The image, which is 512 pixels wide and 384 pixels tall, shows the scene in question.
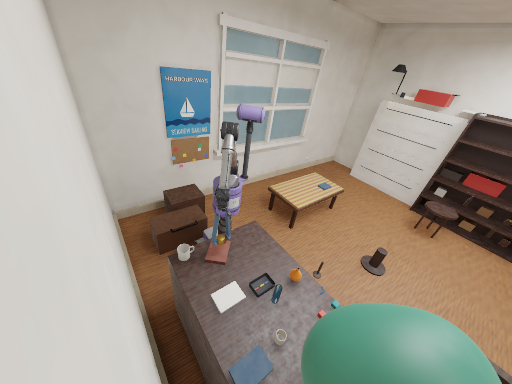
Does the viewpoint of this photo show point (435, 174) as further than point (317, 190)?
Yes

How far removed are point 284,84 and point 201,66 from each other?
149.3 centimetres

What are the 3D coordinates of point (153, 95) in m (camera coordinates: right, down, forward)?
(-1.199, -1.129, 2.427)

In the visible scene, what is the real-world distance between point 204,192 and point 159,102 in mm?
1551

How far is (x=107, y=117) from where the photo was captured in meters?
2.271

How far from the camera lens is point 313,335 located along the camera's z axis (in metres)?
0.706

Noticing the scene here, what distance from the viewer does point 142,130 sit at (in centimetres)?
254.5

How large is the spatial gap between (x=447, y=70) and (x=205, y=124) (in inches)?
167.17

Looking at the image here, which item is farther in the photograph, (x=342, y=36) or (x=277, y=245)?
(x=342, y=36)

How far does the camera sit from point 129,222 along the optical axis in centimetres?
286.7

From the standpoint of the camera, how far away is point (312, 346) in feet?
2.206

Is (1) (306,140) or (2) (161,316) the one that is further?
(1) (306,140)

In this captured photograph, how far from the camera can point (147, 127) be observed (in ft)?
8.405

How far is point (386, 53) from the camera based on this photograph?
4.220 metres

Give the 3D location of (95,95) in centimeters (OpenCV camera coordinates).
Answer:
(-164.0, -98.6, 212.0)

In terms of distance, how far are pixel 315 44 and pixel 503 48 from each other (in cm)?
273.8

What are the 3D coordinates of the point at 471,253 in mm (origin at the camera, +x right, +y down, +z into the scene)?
(3391, 968, 3264)

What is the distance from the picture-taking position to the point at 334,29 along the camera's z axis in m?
3.532

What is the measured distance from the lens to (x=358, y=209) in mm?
3881

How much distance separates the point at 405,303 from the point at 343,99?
4102mm

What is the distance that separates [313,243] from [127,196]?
2688 mm

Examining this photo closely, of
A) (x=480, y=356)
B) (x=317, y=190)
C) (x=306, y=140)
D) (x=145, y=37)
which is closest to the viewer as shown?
(x=480, y=356)

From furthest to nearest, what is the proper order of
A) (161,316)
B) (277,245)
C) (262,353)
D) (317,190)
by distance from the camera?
(317,190)
(161,316)
(277,245)
(262,353)
